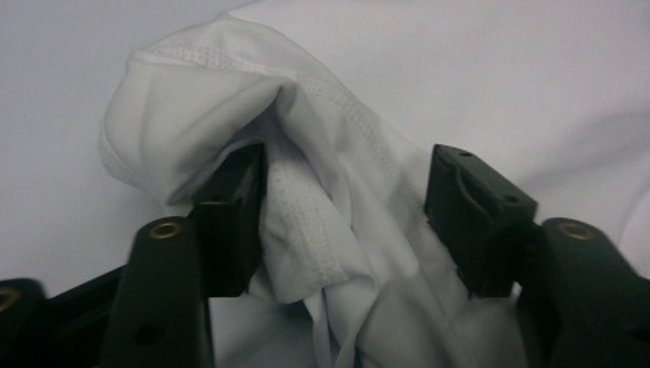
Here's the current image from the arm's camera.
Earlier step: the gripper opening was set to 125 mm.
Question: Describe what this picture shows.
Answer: Two black gripper fingers are positioned on either side of a bunched-up fold of white stitched fabric.

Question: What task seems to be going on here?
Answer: The gripper seems to be handling a piece of cloth.

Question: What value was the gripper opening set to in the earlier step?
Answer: The gripper opening was set to 125 mm.

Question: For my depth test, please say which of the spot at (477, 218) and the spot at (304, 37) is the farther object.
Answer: spot at (304, 37)

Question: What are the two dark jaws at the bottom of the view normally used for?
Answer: Gripping and holding objects

